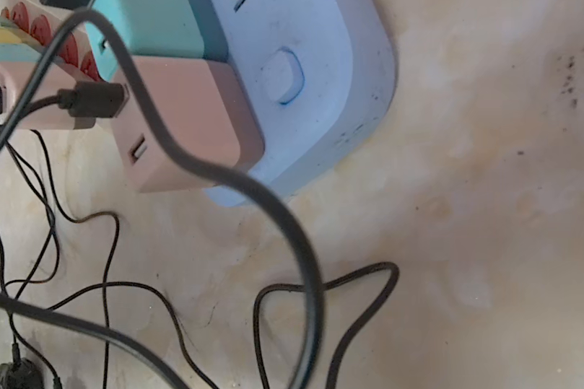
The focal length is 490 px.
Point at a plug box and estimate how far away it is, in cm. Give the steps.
Location: (151, 0)
Endpoints: (93, 3), (214, 10)
Size in the image = sqrt((214 - 93)^2 + (10 - 3)^2) = 121 px
Physical size ≈ 4.7 cm
Depth = focal length * physical size / size in the image = 490 * 4.7 / 121 = 19.0 cm
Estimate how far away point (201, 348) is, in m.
0.278
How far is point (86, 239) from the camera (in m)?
0.377
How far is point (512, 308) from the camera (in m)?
0.155
